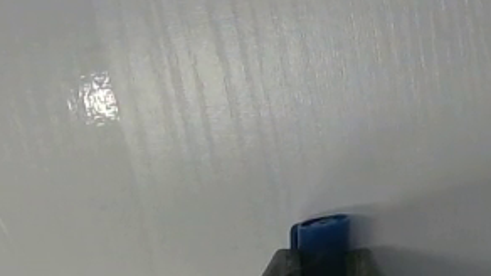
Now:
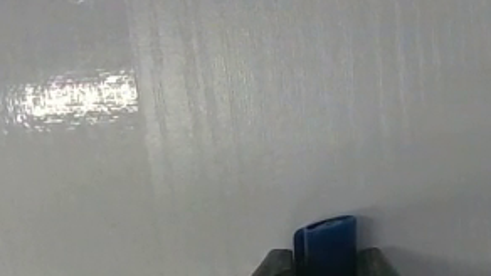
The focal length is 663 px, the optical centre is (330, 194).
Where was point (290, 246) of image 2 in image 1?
moved
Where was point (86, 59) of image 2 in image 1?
[62, 52]
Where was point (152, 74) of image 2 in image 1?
[122, 63]
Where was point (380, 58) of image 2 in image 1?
[336, 32]
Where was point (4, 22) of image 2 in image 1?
out of view
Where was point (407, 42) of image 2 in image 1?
[361, 14]
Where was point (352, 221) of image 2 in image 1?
moved
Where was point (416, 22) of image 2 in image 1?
out of view
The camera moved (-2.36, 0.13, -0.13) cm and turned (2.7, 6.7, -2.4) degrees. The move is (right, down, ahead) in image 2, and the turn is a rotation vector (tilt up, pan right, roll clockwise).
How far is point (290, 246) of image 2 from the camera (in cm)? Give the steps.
In image 1: it moved, so can't triangulate
Depth ≈ 14.9 cm
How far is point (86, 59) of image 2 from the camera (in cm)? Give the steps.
In image 1: (62, 52)
Lens distortion: small
Corrected for the turn = (62, 52) rotated by (-2.7, -6.7, 2.4) degrees = (-24, 64)
Disparity in x = -24 − 86 = -110 px
Pixels from centre = -24 − 330 = -354 px
Depth = (focal length × move right − pixels from centre × move ahead) / disparity = (663 × (-2.36) − (-354) × (-0.13)) / (-110) = (-1564.68 − 46.02) / (-110) = -1610.7 / (-110) = 14.6 cm
